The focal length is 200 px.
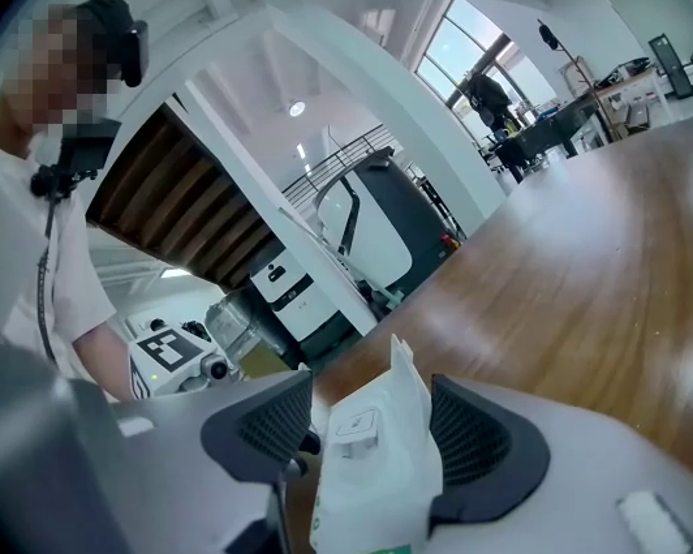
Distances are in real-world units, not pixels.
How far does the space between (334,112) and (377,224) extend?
6640mm

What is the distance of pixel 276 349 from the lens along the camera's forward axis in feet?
6.227

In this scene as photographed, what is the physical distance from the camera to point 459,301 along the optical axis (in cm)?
28.8

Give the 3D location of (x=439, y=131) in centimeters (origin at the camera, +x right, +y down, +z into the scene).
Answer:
(42.9, -70.8, 75.2)

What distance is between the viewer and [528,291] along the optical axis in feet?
0.615

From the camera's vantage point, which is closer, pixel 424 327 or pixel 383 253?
pixel 424 327

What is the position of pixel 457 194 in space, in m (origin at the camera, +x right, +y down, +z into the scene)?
(0.559, -0.424, 0.864)

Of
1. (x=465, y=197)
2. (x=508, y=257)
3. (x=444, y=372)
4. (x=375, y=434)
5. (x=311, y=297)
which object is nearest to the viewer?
(x=375, y=434)

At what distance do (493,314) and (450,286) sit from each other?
144mm

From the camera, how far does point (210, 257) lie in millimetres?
2313

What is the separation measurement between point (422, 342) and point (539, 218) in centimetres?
34.3

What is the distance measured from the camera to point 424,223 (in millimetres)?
1219

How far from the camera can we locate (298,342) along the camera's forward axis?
5.915 ft

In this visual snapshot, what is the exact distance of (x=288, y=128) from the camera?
524.2 centimetres

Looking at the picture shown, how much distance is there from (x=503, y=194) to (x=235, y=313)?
7.661 ft

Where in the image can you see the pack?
[375, 476]

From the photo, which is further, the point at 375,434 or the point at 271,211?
the point at 271,211

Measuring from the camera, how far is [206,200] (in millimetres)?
1825
